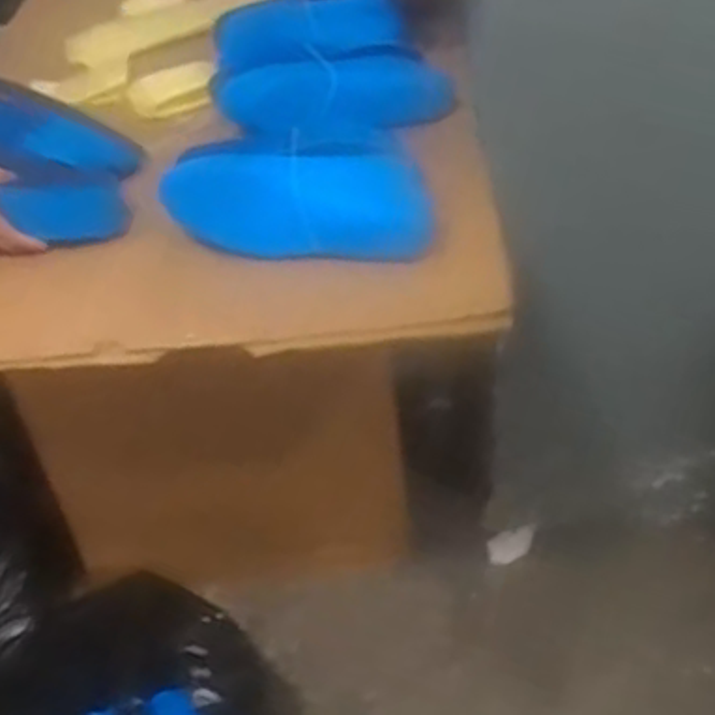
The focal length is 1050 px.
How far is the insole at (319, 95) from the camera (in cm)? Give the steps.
Opposite edges: (215, 104), (452, 85)
Real size ≈ 31.3 cm
Size in pixels = sqrt((452 - 215)^2 + (104 - 85)^2) = 238 px
Distance from the camera = focal length * real size / size in pixels = 1050 * 31.3 / 238 = 138.1 cm
